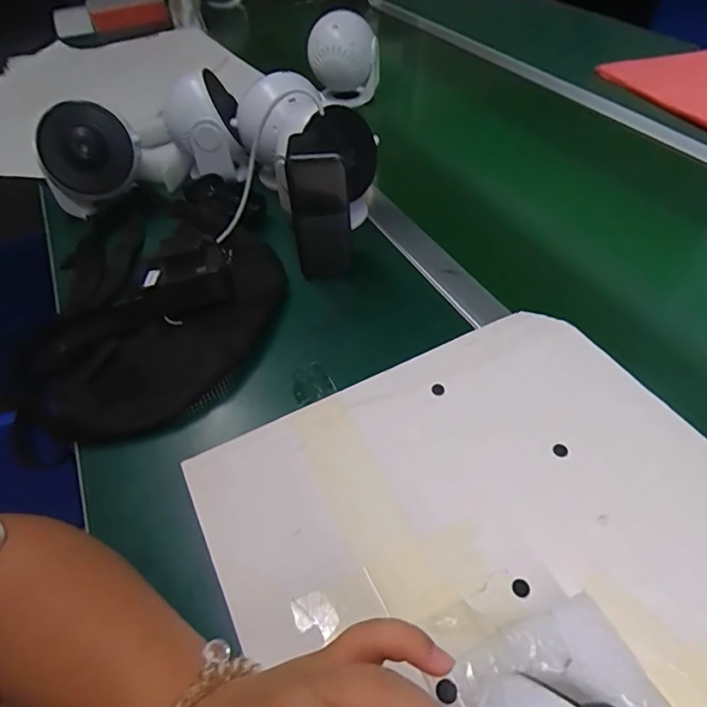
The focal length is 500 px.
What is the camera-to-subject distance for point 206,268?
1.537 ft

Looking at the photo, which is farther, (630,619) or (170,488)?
(170,488)

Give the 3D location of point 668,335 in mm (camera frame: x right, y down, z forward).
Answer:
(835, -47, 1330)

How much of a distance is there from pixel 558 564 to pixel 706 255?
1205 mm

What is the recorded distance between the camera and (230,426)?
402 mm

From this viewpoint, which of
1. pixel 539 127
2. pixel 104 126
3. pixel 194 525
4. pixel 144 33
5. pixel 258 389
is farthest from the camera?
pixel 539 127

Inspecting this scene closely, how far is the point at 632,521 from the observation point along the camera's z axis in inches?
12.99

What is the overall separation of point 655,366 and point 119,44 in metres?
1.534

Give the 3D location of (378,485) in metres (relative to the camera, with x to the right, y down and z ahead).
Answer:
(0.018, 0.094, 0.359)

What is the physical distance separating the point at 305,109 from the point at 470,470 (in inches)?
17.27

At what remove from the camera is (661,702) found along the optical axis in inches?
9.27

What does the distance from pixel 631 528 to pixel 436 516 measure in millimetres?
125

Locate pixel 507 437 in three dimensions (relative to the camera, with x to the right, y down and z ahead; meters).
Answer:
(0.117, 0.064, 0.383)

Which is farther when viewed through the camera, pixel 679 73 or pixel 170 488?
pixel 679 73

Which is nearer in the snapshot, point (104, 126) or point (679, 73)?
point (104, 126)

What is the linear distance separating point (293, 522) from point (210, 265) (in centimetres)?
25.9

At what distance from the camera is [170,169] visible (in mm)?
657

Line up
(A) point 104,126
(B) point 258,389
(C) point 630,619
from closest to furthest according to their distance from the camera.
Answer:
(C) point 630,619
(B) point 258,389
(A) point 104,126

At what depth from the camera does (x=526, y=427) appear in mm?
387

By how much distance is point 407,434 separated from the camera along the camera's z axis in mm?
388

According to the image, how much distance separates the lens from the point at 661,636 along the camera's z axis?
0.932 feet

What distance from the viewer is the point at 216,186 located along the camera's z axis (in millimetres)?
628

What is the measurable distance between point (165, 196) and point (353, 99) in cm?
37.5
